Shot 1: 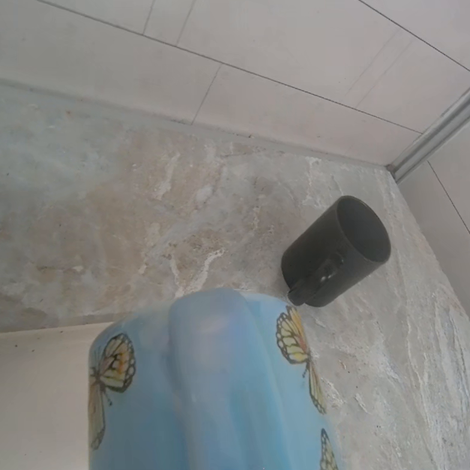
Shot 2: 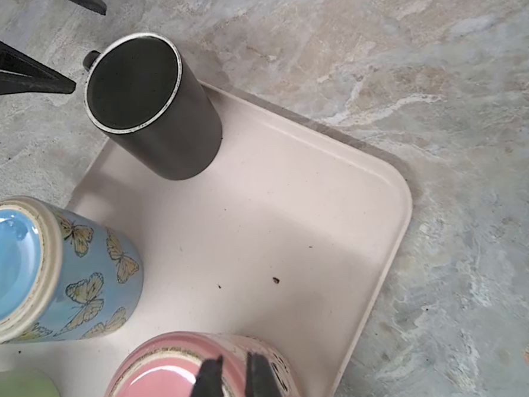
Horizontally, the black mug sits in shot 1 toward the right.
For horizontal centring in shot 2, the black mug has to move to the right.
